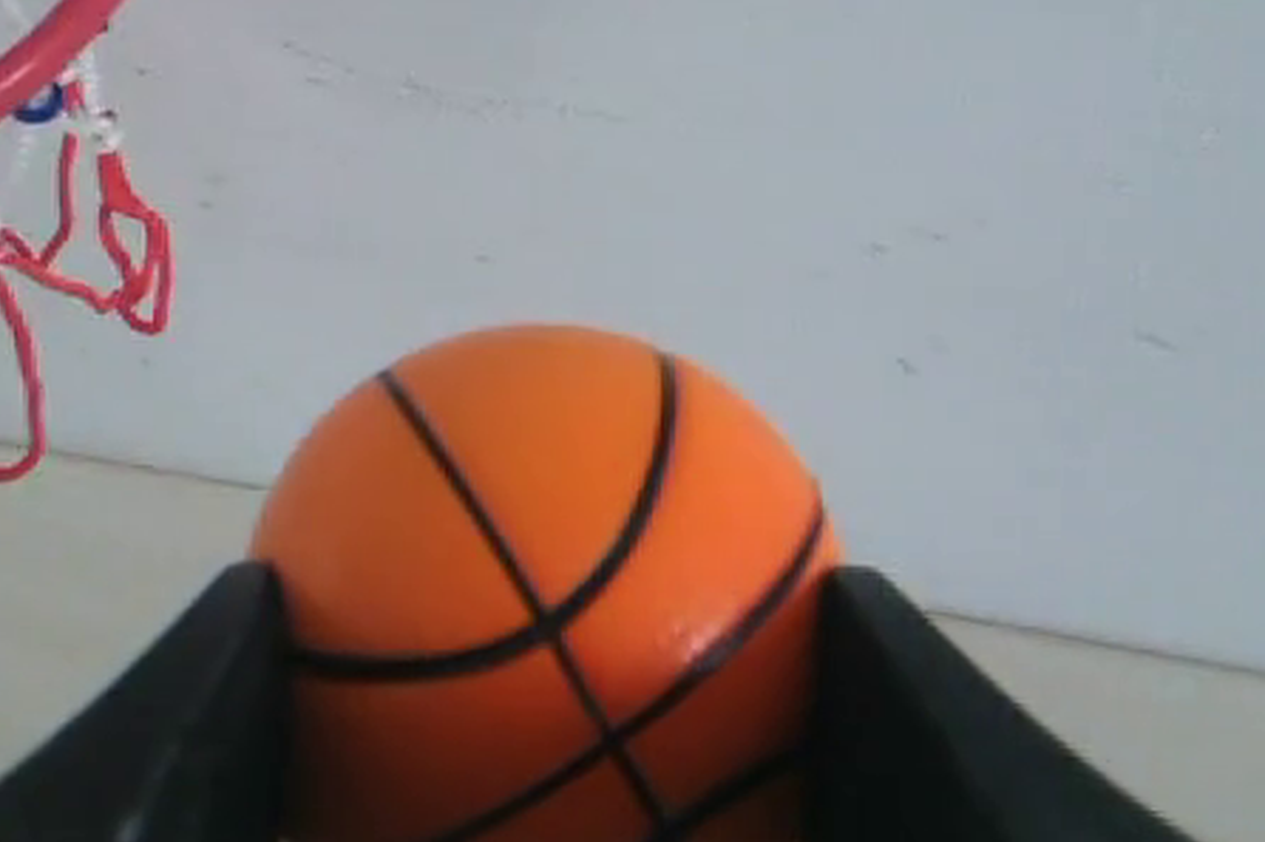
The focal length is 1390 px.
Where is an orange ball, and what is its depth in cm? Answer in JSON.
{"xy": [551, 551], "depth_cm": 10.4}
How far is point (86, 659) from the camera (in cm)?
37.6
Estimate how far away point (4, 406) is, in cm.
42.3
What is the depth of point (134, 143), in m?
0.324
